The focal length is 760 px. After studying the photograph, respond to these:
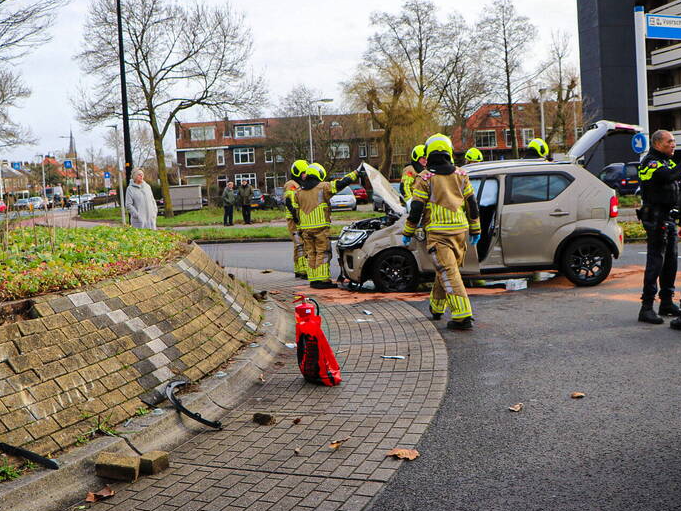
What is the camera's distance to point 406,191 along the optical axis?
443 inches

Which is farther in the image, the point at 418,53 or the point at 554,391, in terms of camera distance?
the point at 418,53

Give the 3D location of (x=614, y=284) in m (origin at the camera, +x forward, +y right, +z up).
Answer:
(10.87, 3.86, -0.41)

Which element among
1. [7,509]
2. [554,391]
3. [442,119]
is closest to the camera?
[7,509]

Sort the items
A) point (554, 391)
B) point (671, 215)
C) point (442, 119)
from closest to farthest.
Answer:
point (554, 391), point (671, 215), point (442, 119)

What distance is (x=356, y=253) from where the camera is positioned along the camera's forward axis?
11.1 m

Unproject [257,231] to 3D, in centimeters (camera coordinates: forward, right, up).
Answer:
(2456, -269, 78)

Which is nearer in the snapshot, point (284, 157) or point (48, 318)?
point (48, 318)

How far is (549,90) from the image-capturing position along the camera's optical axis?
49.7 m

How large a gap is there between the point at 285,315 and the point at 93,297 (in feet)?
13.1

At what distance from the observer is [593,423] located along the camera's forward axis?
5.05m

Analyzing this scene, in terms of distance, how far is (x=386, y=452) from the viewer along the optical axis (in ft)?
15.3

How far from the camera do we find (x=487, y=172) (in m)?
10.6

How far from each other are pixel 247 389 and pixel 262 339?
4.71 feet

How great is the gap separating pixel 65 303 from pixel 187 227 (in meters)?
25.5

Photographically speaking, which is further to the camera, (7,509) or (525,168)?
(525,168)

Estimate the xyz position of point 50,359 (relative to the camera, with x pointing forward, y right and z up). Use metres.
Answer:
(4.83, -1.85, -0.66)

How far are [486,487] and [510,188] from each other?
6982mm

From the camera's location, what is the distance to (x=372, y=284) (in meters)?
12.2

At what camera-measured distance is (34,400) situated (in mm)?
4521

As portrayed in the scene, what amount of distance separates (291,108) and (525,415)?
2282 inches

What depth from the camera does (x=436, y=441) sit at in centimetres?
485

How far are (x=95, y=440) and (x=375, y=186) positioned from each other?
7.29 meters
